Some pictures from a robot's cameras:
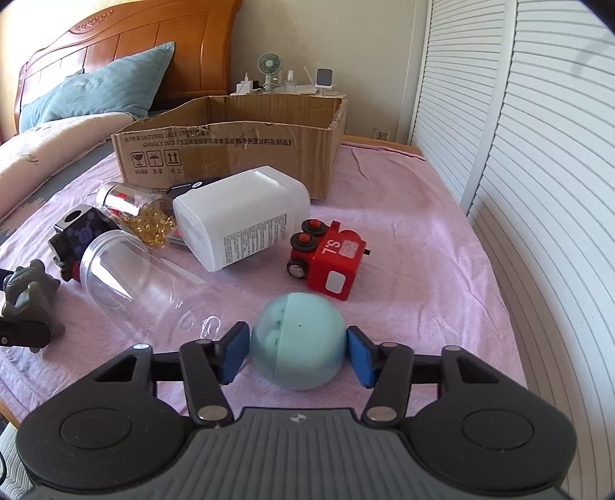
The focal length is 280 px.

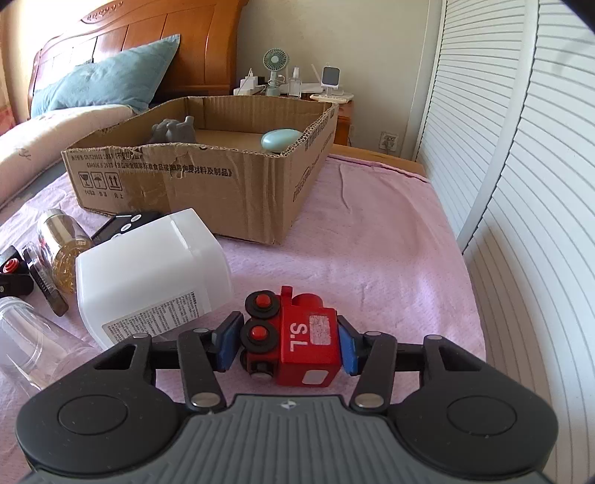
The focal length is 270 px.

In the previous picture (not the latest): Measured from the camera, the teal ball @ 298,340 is 5.5 inches away.
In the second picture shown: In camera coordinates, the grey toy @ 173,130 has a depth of 11.4 inches.
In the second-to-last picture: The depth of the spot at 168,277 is 5.3 inches.
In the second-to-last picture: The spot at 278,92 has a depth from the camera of 41.6 inches.
